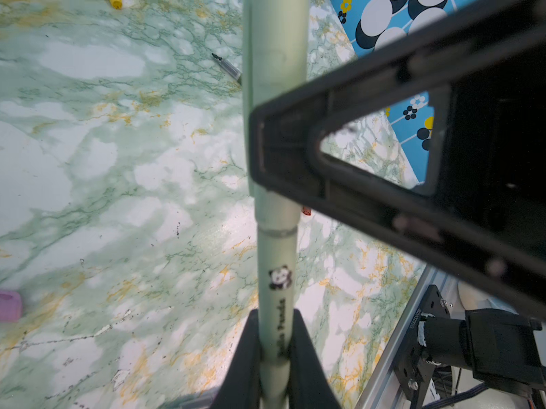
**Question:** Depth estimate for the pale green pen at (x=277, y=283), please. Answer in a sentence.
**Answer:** The pale green pen at (x=277, y=283) lies at roughly 6.5 cm from the camera.

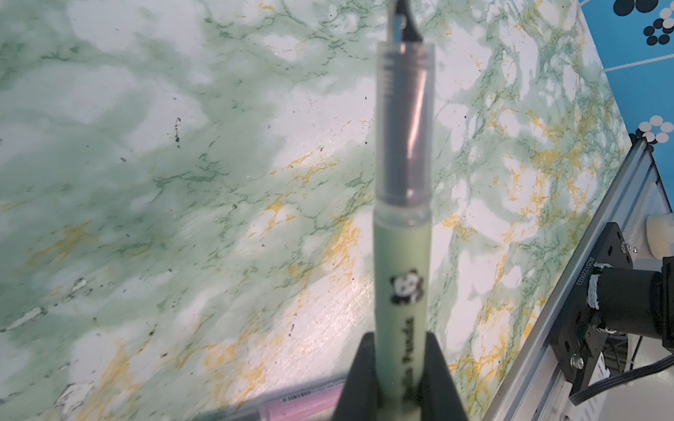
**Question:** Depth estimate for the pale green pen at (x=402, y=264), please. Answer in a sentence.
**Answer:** The pale green pen at (x=402, y=264) lies at roughly 6.5 cm from the camera.

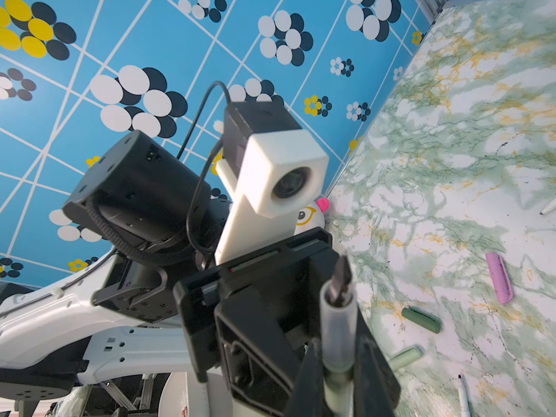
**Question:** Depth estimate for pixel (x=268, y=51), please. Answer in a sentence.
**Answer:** Pixel (x=268, y=51) lies at roughly 56.3 cm from the camera.

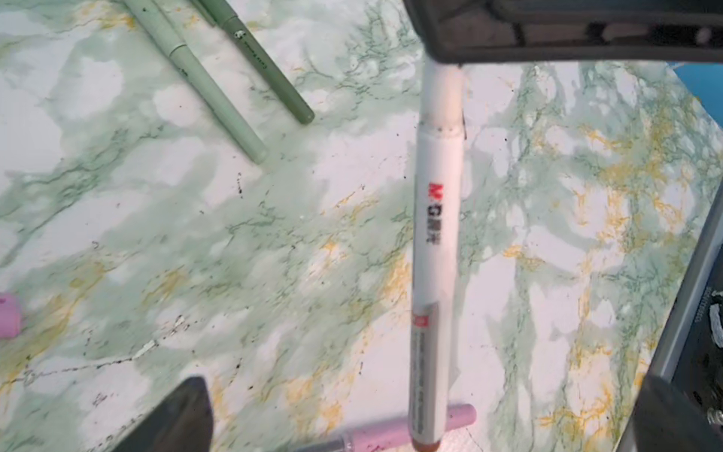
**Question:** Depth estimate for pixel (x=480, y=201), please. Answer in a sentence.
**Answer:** Pixel (x=480, y=201) lies at roughly 37.8 cm from the camera.

